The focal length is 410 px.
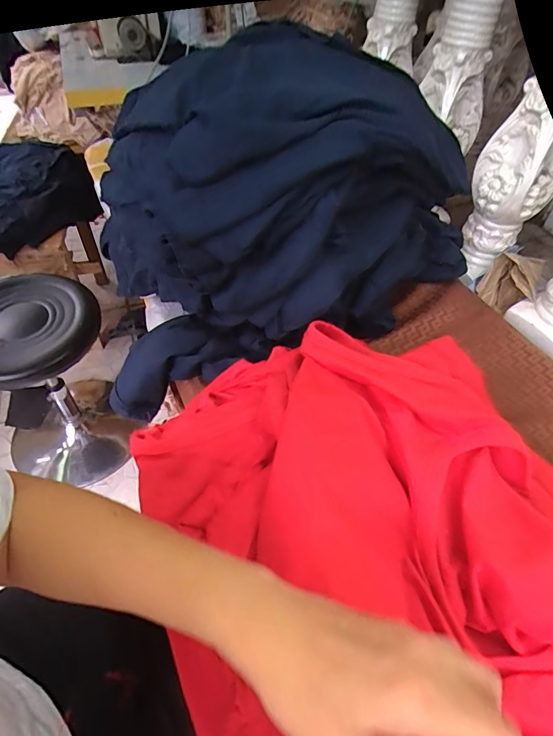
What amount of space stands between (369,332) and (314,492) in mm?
313

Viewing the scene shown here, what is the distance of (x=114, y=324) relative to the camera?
148.0cm

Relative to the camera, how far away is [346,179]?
1.557 feet

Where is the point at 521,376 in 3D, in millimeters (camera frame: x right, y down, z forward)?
(351, 12, 591)

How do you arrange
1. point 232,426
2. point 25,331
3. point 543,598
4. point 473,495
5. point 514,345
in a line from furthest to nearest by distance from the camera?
point 25,331
point 514,345
point 232,426
point 473,495
point 543,598

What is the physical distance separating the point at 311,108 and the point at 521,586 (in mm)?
491

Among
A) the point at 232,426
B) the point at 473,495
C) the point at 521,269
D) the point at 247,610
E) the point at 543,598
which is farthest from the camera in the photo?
the point at 521,269

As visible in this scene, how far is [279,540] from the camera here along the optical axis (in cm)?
33.4

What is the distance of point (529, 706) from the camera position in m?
0.276

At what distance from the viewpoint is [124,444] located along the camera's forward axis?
1313 mm

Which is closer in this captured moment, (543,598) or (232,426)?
(543,598)

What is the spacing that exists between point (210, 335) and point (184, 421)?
140mm

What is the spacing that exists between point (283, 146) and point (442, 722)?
468 mm

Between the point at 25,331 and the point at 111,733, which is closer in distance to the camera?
the point at 111,733

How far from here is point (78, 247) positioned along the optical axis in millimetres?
1813

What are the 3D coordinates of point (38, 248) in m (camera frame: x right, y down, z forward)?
(-0.613, -0.309, 1.060)

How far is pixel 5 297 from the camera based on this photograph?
91.8 cm

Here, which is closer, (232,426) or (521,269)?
(232,426)

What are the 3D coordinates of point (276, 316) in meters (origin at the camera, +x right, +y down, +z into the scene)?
(0.000, -0.065, 0.516)

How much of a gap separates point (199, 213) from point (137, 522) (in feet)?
1.032

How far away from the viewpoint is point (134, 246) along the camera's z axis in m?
0.530

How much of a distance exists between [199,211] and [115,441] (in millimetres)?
969

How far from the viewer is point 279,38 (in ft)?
1.861
